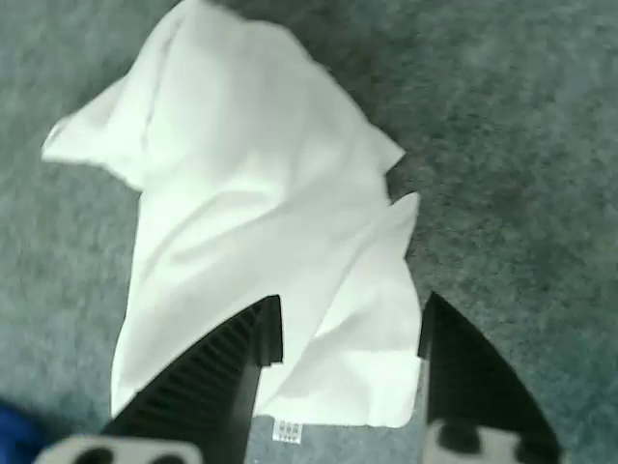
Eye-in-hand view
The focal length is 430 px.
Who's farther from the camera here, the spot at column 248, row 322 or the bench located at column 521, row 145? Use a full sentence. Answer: Of the pair the spot at column 248, row 322 and the bench located at column 521, row 145, the one farther out is the bench located at column 521, row 145.
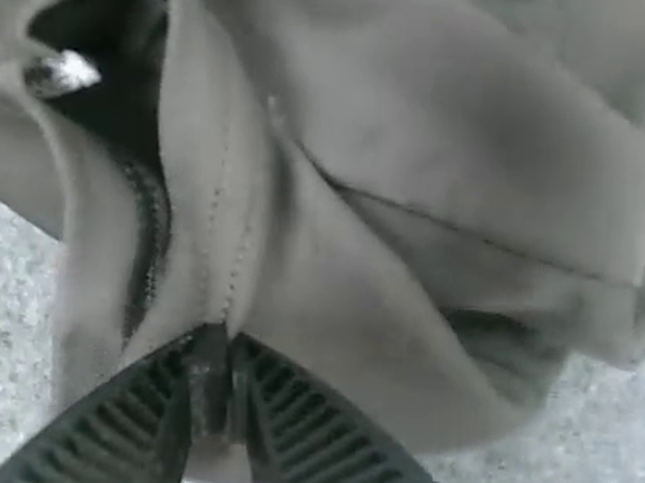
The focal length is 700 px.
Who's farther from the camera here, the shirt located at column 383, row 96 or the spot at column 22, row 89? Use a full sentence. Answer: Of the pair the shirt located at column 383, row 96 and the spot at column 22, row 89, the one farther out is the shirt located at column 383, row 96.
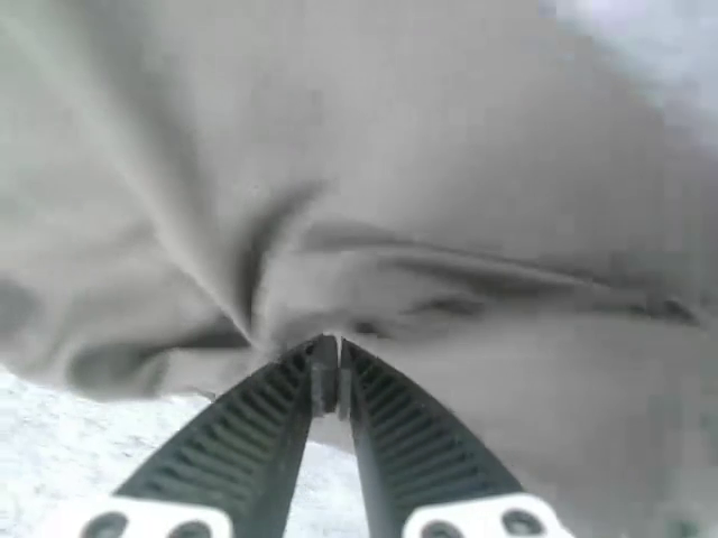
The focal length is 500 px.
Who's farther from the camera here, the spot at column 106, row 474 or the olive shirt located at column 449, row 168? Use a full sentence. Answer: Of the pair the spot at column 106, row 474 and the olive shirt located at column 449, row 168, the one farther out is the spot at column 106, row 474.
